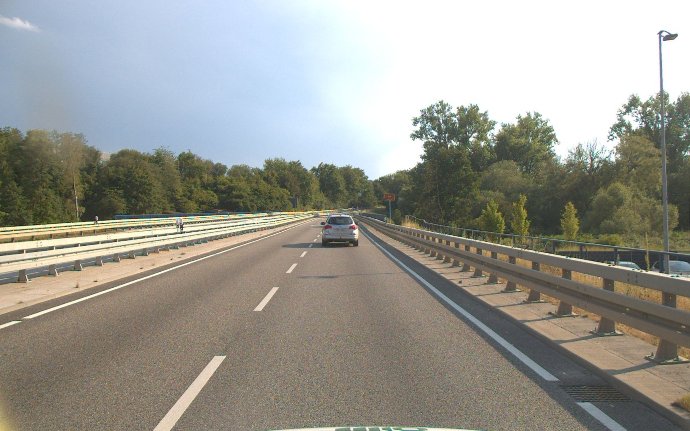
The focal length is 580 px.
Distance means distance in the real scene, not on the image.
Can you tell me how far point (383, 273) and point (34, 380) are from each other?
11.2 meters

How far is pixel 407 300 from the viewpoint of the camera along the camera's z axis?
1118 centimetres

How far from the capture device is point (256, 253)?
24.2 meters

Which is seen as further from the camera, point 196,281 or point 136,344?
point 196,281

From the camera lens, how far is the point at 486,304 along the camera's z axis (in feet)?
33.7

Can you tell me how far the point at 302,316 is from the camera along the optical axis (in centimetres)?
937

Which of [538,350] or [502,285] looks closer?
[538,350]

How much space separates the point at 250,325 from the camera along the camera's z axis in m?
8.52

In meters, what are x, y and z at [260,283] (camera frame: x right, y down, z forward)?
(-2.13, 1.61, 13.72)

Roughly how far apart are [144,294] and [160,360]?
5.71 m

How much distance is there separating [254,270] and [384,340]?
985cm

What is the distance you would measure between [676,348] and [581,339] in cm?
204

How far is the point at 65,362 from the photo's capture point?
6398mm

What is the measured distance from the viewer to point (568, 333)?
301 inches

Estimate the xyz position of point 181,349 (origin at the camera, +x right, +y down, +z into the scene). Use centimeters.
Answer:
(-204, 158, 699)

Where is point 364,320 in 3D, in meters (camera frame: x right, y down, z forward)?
(0.21, 1.60, 8.99)

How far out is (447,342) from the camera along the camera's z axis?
7467 mm

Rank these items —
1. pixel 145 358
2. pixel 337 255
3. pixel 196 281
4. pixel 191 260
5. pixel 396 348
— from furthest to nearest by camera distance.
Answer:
pixel 337 255, pixel 191 260, pixel 196 281, pixel 396 348, pixel 145 358

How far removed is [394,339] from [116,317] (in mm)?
4566

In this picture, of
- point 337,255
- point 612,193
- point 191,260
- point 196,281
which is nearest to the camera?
point 196,281

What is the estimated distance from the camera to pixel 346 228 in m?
27.0

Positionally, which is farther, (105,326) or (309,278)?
(309,278)

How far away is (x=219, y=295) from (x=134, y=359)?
5311mm
